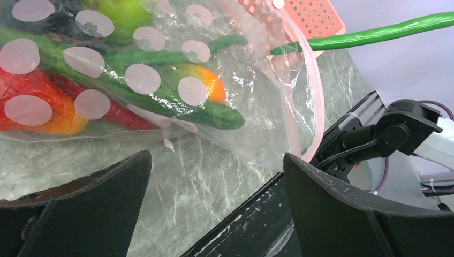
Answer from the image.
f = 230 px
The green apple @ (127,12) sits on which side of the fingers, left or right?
left

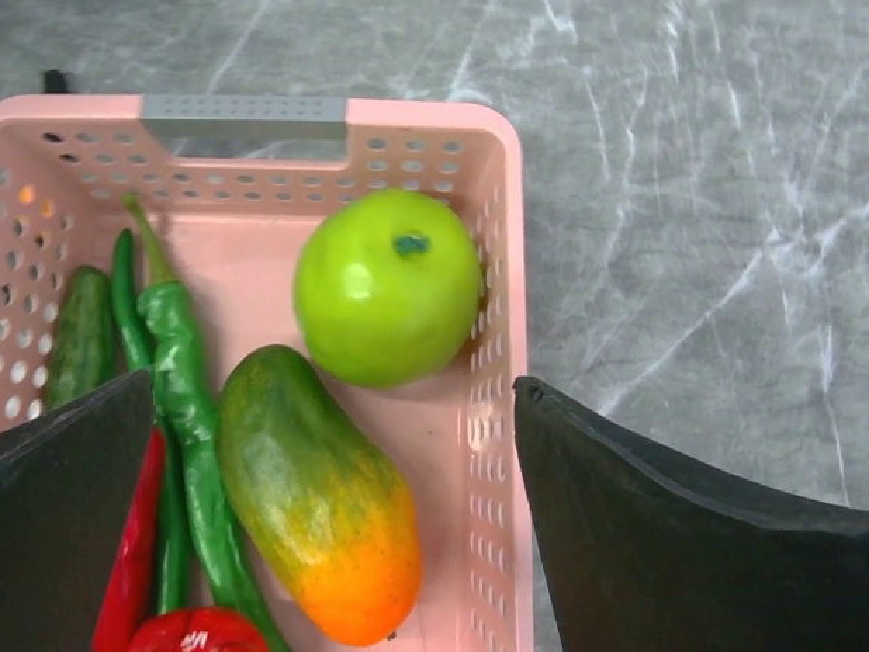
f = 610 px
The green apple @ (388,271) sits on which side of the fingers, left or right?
right

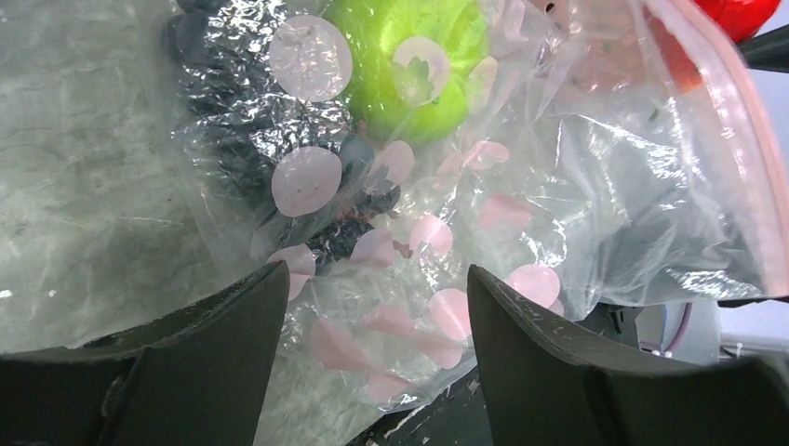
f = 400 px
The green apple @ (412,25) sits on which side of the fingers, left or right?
right

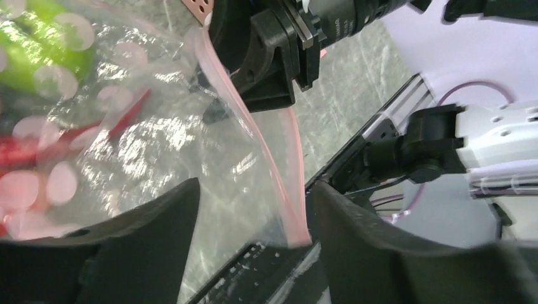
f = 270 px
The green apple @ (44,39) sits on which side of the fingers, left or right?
left

